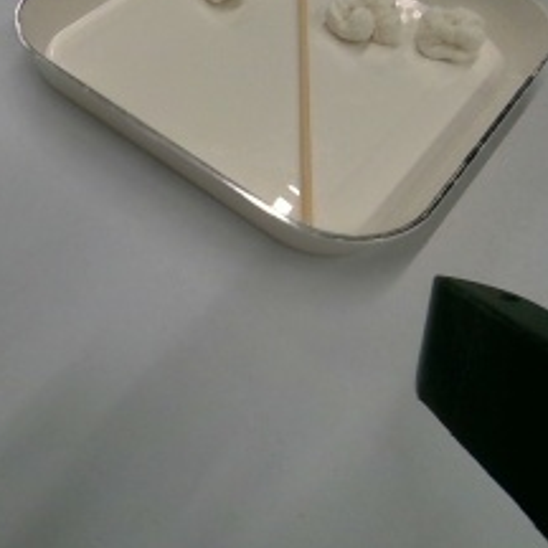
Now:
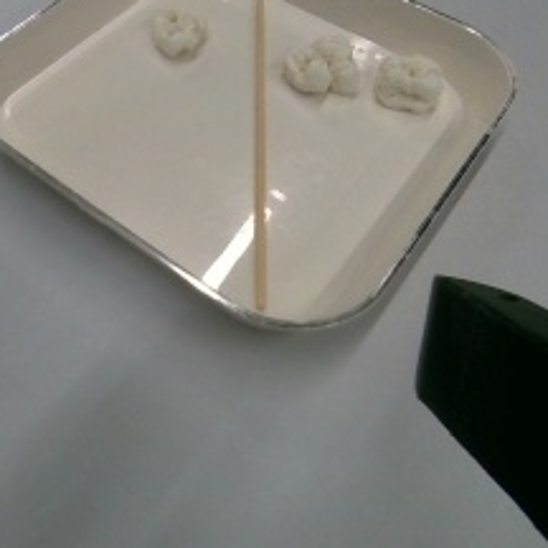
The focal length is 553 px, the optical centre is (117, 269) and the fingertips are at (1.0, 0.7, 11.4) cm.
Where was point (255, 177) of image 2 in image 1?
[299, 116]
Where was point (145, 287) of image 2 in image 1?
[191, 213]
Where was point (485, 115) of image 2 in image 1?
[525, 67]
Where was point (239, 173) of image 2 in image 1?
[284, 113]
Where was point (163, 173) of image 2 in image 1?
[210, 108]
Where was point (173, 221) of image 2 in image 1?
[221, 151]
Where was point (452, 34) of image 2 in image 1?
out of view
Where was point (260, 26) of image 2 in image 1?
out of view
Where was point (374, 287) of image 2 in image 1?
[423, 209]
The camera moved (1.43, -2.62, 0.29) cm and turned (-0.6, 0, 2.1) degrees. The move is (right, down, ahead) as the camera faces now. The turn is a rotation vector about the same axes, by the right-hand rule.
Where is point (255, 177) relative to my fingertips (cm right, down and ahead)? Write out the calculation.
In image 1: (299, 116)
Lens distortion: small
Without the rotation = (299, 116) rotated by (0.6, 0, -2.1) degrees = (294, 103)
Shift in y = 103 − 177 = -74 px
Pixels from centre = 103 − 269 = -166 px
Depth = (focal length × move down − pixels from centre × move ahead) ÷ shift = (553 × (-2.62) − (-166) × 0.29) ÷ (-74) = (-1448.86 − (-48.14)) ÷ (-74) = -1400.72 ÷ (-74) = 18.9 cm
Right of the camera = (x − centre x) × depth ÷ focal length = (255 − 117) × 18.9 ÷ 553 = 4.7 cm
Down from the camera = (y − centre y) × depth ÷ focal length = (177 − 269) × 18.9 ÷ 553 = -3.1 cm
Offset = (right, down, depth) − fingertips = (4.7, -3.1, 18.9) − (1.0, 0.7, 11.4) = (3.7, -3.8, 7.5) cm
Between the fingers? no
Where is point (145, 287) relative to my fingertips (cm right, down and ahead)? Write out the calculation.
In image 1: (191, 213)
Lens distortion: small
Without the rotation = (191, 213) rotated by (0.6, 0, -2.1) degrees = (189, 204)
Shift in y = 204 − 287 = -83 px
Pixels from centre = 204 − 269 = -65 px
Depth = (focal length × move down − pixels from centre × move ahead) ÷ shift = (553 × (-2.62) − (-65) × 0.29) ÷ (-83) = (-1448.86 − (-18.85)) ÷ (-83) = -1430.01 ÷ (-83) = 17.2 cm
Right of the camera = (x − centre x) × depth ÷ focal length = (145 − 117) × 17.2 ÷ 553 = 0.9 cm
Down from the camera = (y − centre y) × depth ÷ focal length = (287 − 269) × 17.2 ÷ 553 = 0.6 cm
Offset = (right, down, depth) − fingertips = (0.9, 0.6, 17.2) − (1.0, 0.7, 11.4) = (-0.1, -0.1, 5.8) cm
Between the fingers? no
